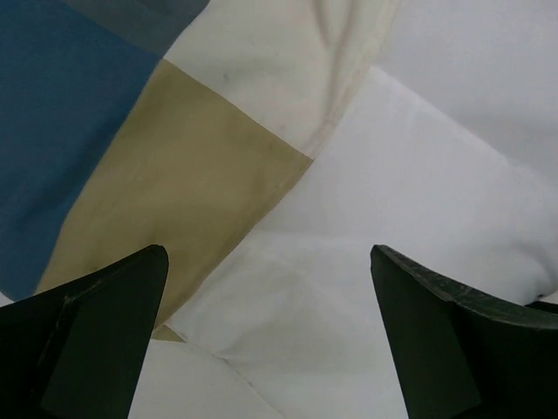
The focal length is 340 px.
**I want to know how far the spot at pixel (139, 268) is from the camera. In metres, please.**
It's roughly 0.120 m from the lens.

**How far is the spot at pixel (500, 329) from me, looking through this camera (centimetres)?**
The depth is 6.3 cm.

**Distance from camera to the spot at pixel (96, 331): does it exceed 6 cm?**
Yes

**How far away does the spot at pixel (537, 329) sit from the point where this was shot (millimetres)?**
About 55 mm from the camera.

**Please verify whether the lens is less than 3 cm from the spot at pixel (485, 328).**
No

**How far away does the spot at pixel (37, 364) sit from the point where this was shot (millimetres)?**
Estimated at 70 mm.

